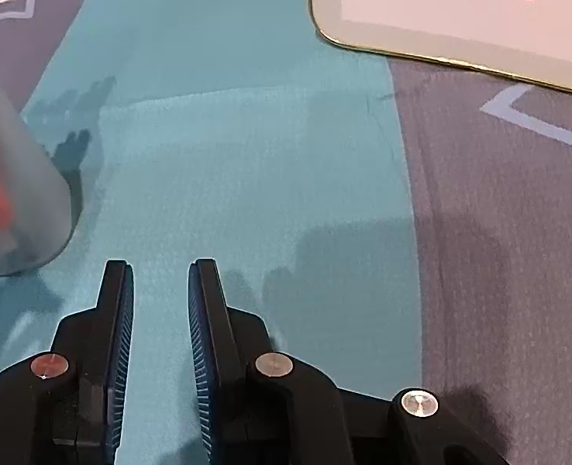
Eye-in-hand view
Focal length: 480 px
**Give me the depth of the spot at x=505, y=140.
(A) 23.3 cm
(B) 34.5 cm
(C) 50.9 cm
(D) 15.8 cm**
(A) 23.3 cm

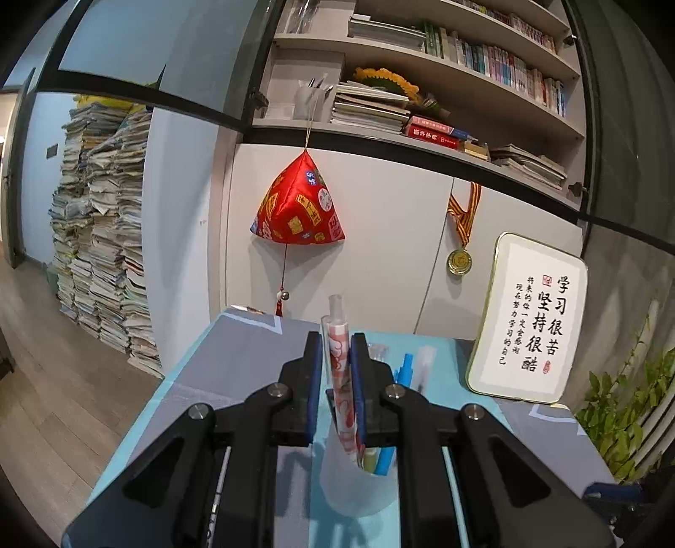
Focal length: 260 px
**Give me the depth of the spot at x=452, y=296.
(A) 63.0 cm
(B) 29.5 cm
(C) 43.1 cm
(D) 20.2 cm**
(A) 63.0 cm

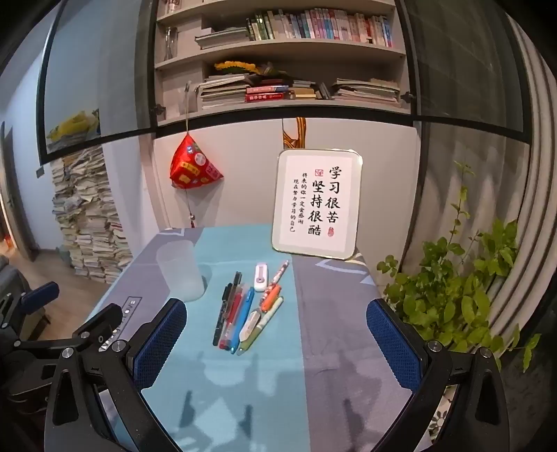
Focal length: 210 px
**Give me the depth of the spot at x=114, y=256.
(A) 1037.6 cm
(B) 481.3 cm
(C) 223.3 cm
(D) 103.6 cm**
(D) 103.6 cm

